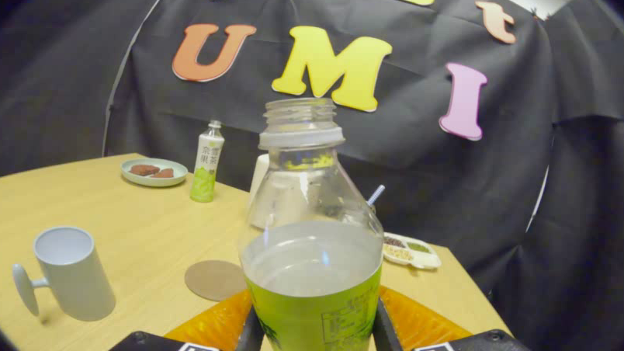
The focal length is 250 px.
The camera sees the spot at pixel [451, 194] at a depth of 27 inches.
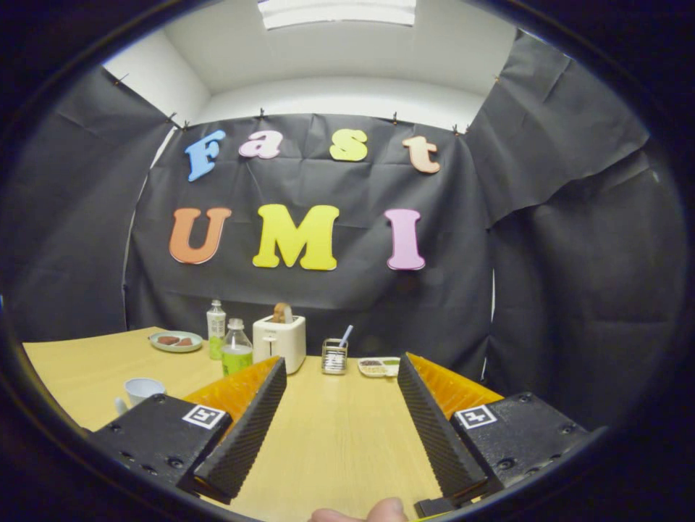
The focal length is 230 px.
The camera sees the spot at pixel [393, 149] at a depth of 41 inches.
